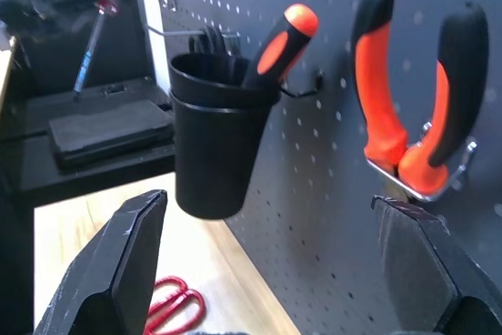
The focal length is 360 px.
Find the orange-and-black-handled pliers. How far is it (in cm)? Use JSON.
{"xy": [292, 33], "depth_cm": 21.9}
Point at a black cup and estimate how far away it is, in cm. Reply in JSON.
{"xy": [216, 139], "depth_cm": 25.7}
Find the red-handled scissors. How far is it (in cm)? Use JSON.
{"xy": [165, 310], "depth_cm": 45.7}
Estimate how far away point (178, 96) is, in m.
0.25
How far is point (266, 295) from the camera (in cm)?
47.9
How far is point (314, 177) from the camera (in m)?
0.32
